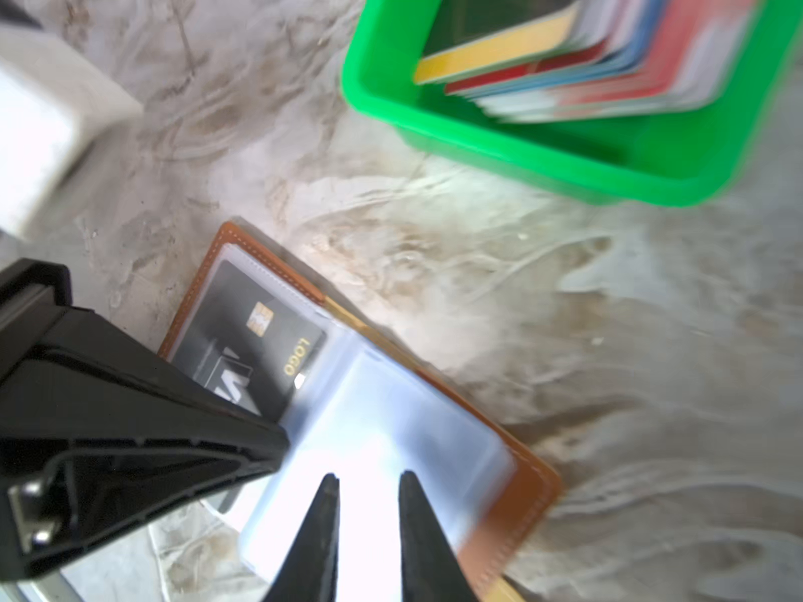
Q1. how far should the hand go to the side and up or down to be in front of the green tray @ column 693, row 157
[centimetres]
A1. right 7.3, up 8.0

Q2. gripper has to go right for the black VIP card @ column 248, row 345?
A2. no

Q3. If the hand keeps moving straight where it points, how far until the fingertips are level with the green tray @ column 693, row 157? [centimetres] Leave out the unit.
A3. 2.1

Q4. vertical offset of the black VIP card @ column 248, row 345 from the tool axis in the gripper's own frame? [centimetres]
A4. up 1.1

Q5. would 3.2cm of forward travel leave the gripper short of the black VIP card @ column 248, row 345
A5. yes

